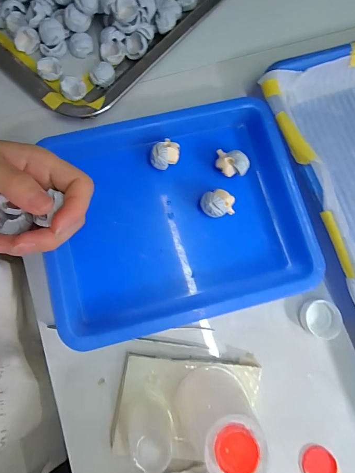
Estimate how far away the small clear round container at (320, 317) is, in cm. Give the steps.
Endpoints: (298, 320), (342, 320)
Actual size ≈ 3.7 cm
Size in pixels = 342 - 298 = 44 px
Focal length ≈ 300 px
Depth = focal length × actual size / size in pixels = 300 × 3.7 / 44 = 25.2 cm
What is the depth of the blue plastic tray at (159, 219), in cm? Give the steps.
Endpoints: (44, 264), (300, 193)
Actual size ≈ 23.1 cm
Size in pixels = √((300 - 44)² + (264 - 193)²) = 266 px
Depth = focal length × actual size / size in pixels = 300 × 23.1 / 266 = 26.1 cm
